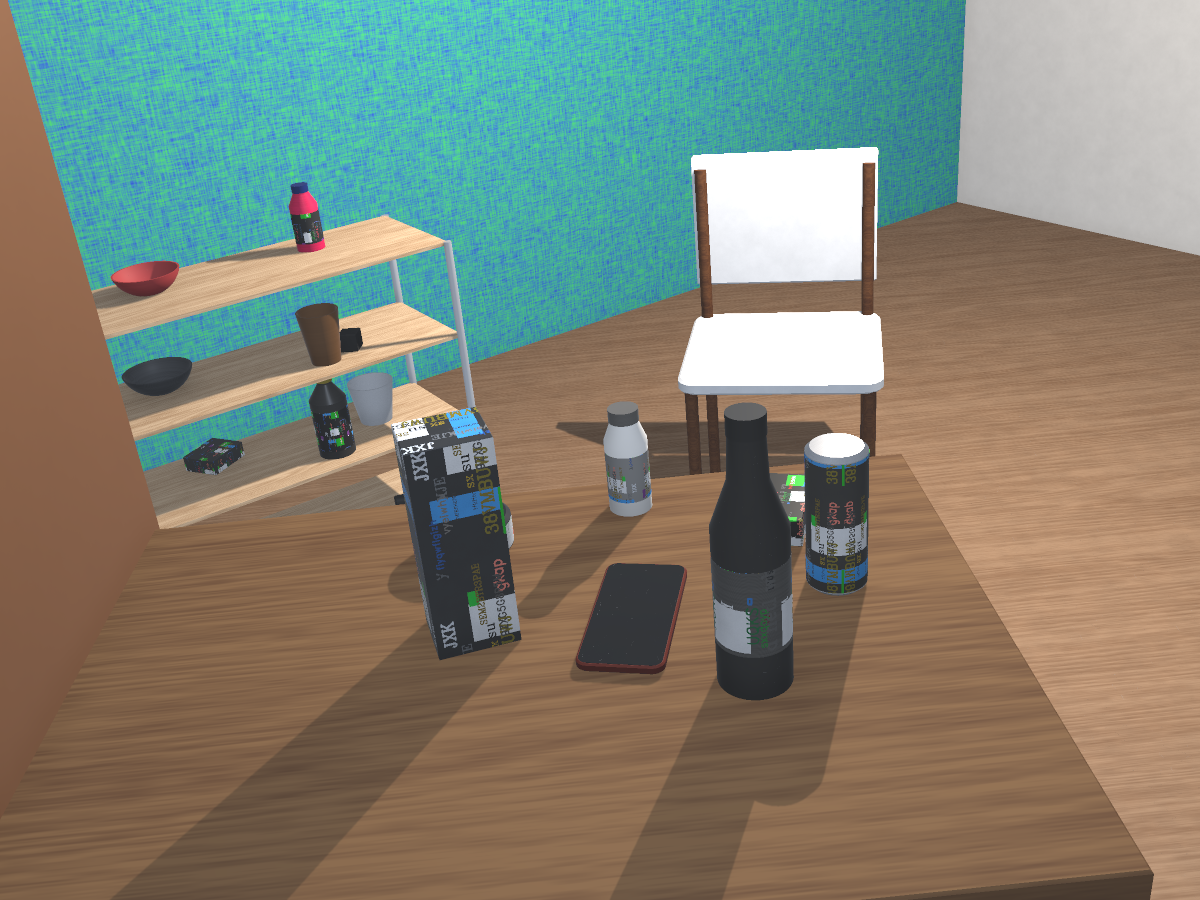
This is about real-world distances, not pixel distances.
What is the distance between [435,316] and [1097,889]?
3355mm

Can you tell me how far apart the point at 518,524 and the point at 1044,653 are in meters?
1.607

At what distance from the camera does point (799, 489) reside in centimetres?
117.5

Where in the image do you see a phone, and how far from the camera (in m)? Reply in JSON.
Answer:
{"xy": [633, 619], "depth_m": 1.041}

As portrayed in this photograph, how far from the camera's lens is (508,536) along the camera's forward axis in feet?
3.821

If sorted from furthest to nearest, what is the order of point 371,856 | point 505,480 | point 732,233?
point 505,480
point 732,233
point 371,856

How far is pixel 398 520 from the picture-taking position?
124.6cm

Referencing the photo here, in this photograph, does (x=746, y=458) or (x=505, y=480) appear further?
(x=505, y=480)

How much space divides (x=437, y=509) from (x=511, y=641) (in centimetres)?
14.6

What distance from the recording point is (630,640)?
1.014 meters

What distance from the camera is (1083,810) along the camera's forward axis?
81.5 centimetres

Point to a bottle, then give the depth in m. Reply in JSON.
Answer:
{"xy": [751, 566], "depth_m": 0.890}

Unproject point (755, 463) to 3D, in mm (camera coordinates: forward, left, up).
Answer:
(870, -110, -10)

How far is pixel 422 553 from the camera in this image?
0.979 m

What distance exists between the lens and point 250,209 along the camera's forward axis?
348.3 centimetres

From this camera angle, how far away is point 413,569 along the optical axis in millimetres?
1159

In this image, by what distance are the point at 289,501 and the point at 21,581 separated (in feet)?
7.807

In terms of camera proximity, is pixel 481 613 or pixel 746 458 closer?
pixel 746 458

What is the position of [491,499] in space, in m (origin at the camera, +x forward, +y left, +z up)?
(0.978, 0.086, -0.039)
